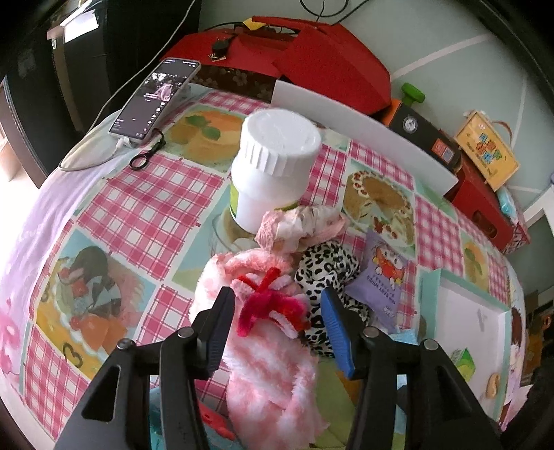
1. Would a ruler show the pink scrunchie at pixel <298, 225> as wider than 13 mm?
yes
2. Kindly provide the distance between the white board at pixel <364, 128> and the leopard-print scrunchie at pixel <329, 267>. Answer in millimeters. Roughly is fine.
296 mm
